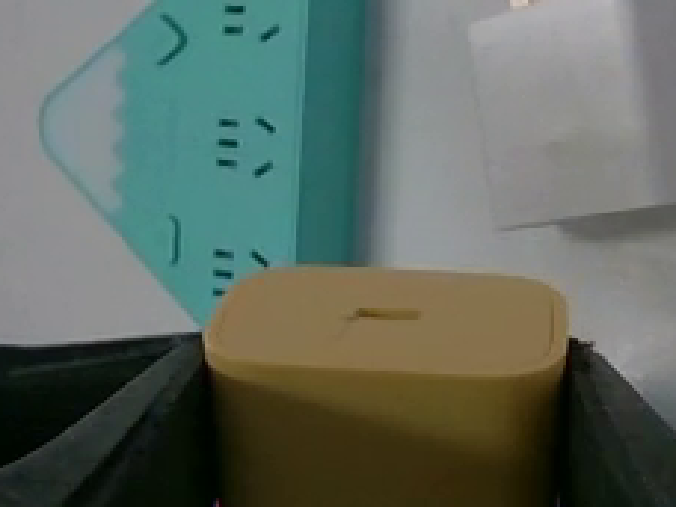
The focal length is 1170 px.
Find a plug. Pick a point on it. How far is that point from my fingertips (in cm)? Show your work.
Where the fingertips would meet: at (387, 375), depth ~ 14.9 cm
Plug: at (383, 398), depth ~ 12.9 cm
Forward = object depth - fingertip depth = 12.9 - 14.9 = -2.0 cm
Right of the fingertips ~ 0.0 cm
Down from the fingertips ~ 0.0 cm
Distance = sqrt(forward**2 + right**2 + down**2) = sqrt((-2.0)**2 + 0.0**2 + 0.0**2) = 2.0 cm
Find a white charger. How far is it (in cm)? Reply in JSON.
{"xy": [588, 81], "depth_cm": 28.3}
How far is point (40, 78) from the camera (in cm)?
50.5
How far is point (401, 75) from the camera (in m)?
0.364
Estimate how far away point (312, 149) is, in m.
0.358
